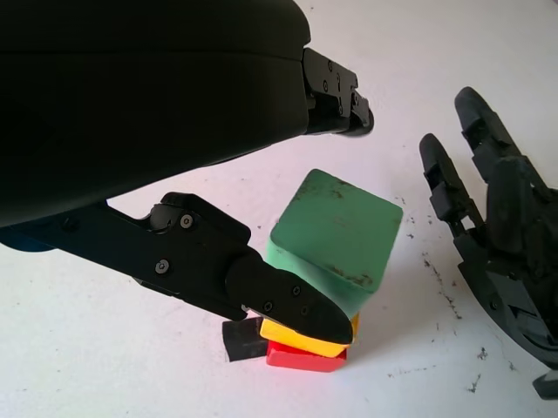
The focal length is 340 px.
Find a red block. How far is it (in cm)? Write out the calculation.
Pixel: (282, 356)
Edges: (267, 353), (344, 362)
Apparent size = √((344 - 267)² + (362 - 353)²) = 78 px
Real size ≈ 5.1 cm
Depth = focal length × real size / apparent size = 340 × 5.1 / 78 = 22.2 cm
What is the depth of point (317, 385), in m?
0.25
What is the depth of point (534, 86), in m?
0.43
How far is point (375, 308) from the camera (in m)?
0.28
